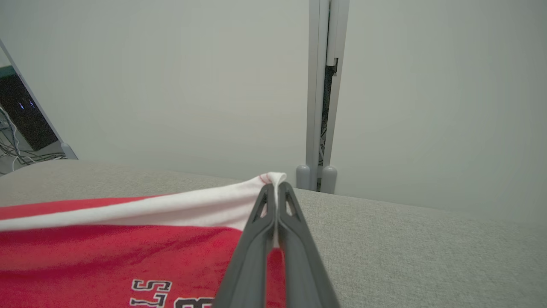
Please determine how far apart the spot at (411, 49) and the spot at (404, 282) are. Measure in inches. Roughly is fine.

16

Is the grey post at (315, 93) less than 45 in from the camera? (yes/no)

yes

Which is farther from the spot the photo was taken from, the spot at (353, 139) or the spot at (255, 166)?

spot at (255, 166)

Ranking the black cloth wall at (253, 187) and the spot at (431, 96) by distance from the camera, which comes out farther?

not in view

